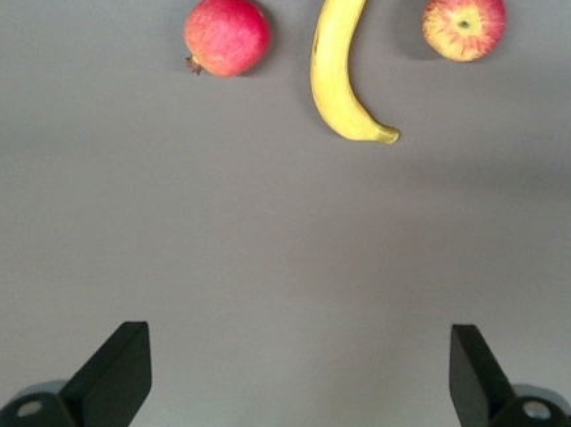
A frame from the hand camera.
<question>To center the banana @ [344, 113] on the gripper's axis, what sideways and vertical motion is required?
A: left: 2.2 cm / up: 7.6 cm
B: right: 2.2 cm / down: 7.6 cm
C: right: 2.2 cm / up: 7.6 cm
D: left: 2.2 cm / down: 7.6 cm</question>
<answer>C</answer>
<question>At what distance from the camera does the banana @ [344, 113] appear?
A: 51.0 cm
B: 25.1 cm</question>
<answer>A</answer>
